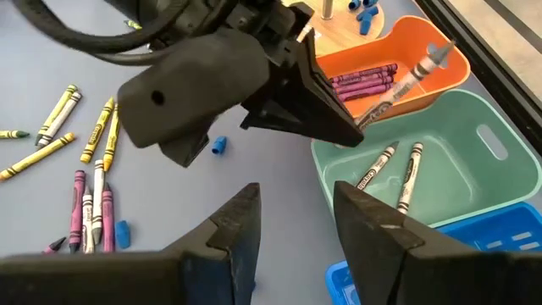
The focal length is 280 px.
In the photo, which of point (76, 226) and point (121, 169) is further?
point (121, 169)

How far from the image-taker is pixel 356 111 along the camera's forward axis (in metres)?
0.306

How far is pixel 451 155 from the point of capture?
266 millimetres

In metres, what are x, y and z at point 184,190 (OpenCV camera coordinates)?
(-0.087, 0.040, 0.281)

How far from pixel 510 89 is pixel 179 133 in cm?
33.9

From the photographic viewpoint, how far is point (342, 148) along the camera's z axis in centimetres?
27.0

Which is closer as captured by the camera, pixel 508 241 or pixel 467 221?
pixel 467 221

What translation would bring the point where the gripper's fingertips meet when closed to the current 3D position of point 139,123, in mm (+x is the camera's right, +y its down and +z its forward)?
(-64, -30, 4)

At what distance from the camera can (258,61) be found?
0.378 ft

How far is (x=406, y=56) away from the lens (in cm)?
31.6

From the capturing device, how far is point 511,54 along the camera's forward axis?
1.427 m

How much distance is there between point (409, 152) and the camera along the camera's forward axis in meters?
0.274

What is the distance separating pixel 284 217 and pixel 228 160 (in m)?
0.085

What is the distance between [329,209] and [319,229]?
0.066 feet

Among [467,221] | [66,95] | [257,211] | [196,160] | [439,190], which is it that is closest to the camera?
[257,211]

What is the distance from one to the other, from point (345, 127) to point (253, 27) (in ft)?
0.278

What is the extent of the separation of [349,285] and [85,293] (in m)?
0.223

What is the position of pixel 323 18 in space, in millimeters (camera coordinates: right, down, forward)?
(66, -165, 341)

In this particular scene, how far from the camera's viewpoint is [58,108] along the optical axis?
0.342m

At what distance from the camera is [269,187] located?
0.273 metres

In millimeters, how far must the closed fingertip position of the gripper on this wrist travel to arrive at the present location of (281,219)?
154

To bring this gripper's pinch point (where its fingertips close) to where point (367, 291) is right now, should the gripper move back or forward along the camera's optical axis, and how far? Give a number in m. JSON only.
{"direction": "back", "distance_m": 0.033}

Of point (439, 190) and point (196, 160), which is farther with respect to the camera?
point (196, 160)

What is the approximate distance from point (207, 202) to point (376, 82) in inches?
9.01

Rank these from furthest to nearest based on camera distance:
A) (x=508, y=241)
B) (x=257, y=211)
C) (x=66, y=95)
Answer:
(x=66, y=95), (x=508, y=241), (x=257, y=211)

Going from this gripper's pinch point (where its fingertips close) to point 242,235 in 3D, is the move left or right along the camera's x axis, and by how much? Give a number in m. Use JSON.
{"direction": "left", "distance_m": 0.018}

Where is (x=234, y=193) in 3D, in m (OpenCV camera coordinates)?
(-0.035, 0.042, 0.274)
